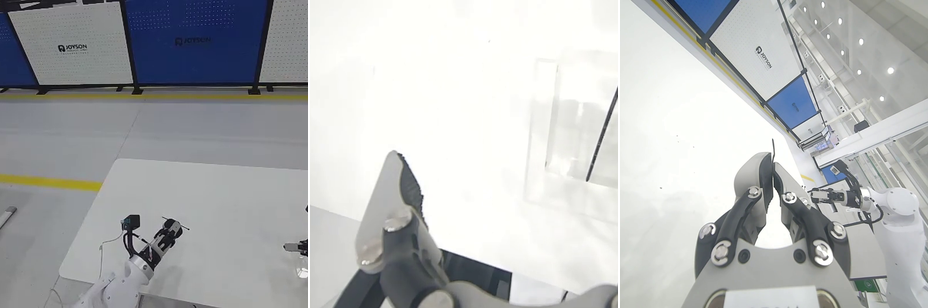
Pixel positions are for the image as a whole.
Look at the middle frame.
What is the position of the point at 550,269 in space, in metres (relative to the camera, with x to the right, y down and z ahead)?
(0.082, 0.106, 0.228)

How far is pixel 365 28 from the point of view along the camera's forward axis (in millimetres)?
242

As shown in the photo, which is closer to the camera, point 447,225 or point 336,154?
point 447,225

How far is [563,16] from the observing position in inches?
5.84

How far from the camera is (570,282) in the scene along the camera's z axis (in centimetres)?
22.1

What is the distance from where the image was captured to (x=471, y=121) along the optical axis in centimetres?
21.7

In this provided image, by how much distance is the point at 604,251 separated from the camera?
0.189 m

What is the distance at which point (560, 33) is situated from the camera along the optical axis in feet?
0.501

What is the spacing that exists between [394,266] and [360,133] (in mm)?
236

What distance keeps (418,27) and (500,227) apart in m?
0.184

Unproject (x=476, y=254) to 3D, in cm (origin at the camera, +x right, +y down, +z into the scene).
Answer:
(1.8, 10.1, 27.2)

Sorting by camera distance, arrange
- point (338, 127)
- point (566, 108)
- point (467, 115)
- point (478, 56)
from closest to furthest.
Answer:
point (566, 108) → point (478, 56) → point (467, 115) → point (338, 127)

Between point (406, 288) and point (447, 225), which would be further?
point (447, 225)

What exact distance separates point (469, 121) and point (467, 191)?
0.223 ft

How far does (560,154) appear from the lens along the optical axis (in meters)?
0.183

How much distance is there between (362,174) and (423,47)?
16.4 cm

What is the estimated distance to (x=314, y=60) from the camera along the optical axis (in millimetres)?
290
